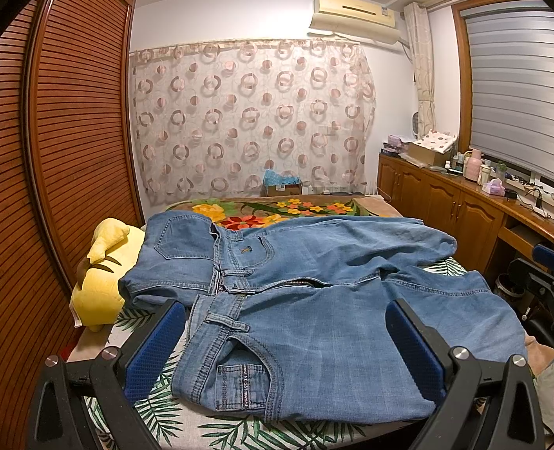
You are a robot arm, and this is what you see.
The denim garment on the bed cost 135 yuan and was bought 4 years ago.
Distance from the floral blanket at pixel (291, 207) to the surface at (334, 112)?
109.6 cm.
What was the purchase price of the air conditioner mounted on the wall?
The photo does not show what the air conditioner cost, so its price cannot be determined.
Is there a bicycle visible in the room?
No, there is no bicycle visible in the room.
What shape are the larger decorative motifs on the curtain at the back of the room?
The larger motifs on the curtain are ring-shaped.
is the leaf-print sheet at pixel (252, 431) behind the floral blanket at pixel (291, 207) depth-wise
No.
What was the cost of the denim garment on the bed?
135 yuan
